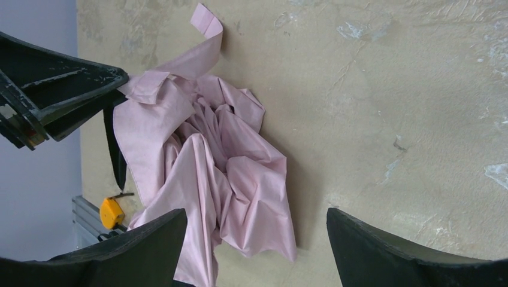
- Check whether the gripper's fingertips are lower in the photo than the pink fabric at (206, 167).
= yes
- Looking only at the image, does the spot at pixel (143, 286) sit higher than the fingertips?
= no
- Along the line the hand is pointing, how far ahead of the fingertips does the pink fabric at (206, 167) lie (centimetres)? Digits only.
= 7.4
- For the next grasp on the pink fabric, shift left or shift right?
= left
